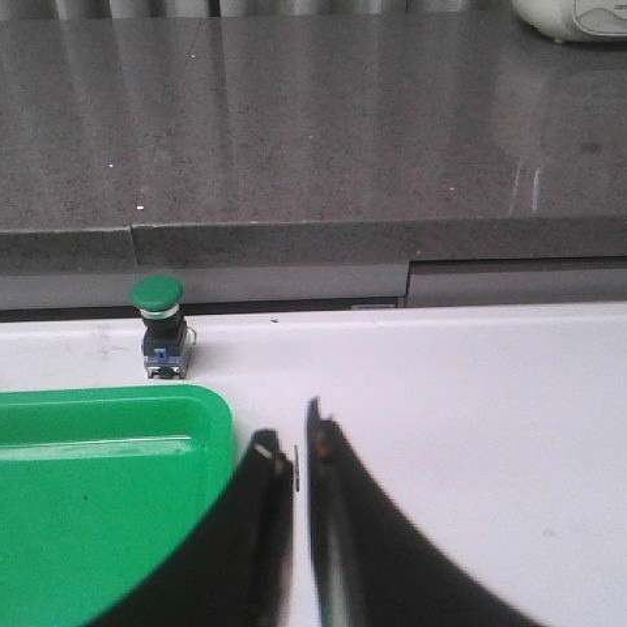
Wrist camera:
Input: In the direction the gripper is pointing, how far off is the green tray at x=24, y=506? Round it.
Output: 24 cm
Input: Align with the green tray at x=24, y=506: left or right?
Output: left
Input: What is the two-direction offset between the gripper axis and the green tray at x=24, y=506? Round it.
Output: 17 cm to the left / 20 cm down
